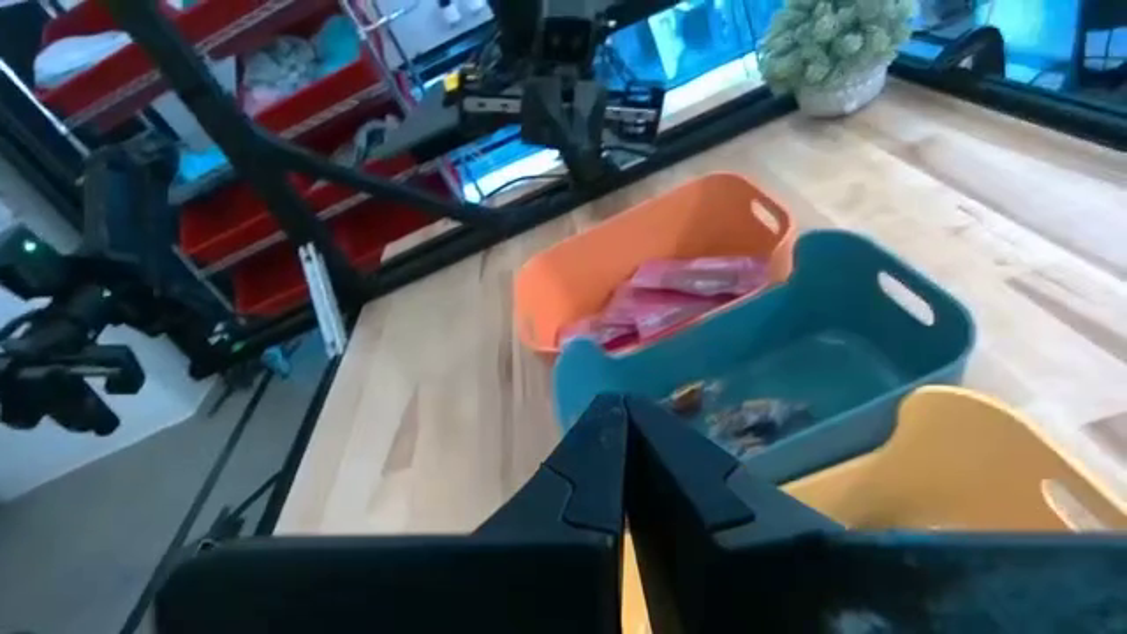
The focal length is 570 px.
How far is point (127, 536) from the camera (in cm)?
200.1
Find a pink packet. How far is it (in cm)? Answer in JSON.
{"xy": [707, 275], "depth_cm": 45.2}
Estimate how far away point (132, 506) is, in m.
2.147
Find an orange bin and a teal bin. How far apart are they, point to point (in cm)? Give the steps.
Orange bin: at (714, 219), depth ≈ 47.9 cm
Teal bin: at (854, 333), depth ≈ 36.4 cm
Difference in the image plane ≈ 11.2 cm
Depth difference = 47.9 - 36.4 = 11.5 cm
Total distance = √(difference in the image plane² + depth difference²) = √(11.2² + 11.5²) = 16.1 cm
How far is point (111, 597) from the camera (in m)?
1.757
